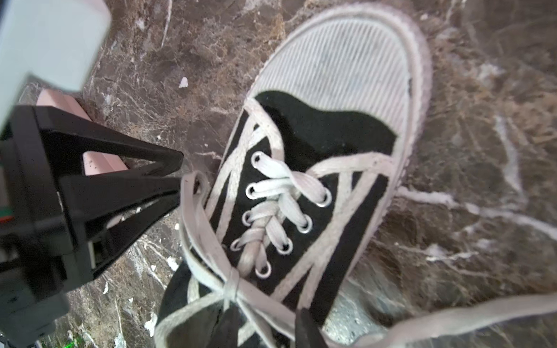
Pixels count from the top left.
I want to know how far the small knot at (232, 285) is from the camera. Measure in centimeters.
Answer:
10.2
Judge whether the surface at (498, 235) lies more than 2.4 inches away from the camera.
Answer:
yes
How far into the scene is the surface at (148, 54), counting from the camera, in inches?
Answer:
8.8
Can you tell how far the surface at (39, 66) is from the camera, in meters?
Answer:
0.064
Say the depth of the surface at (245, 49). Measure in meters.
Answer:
0.176
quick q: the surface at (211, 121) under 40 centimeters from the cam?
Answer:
yes
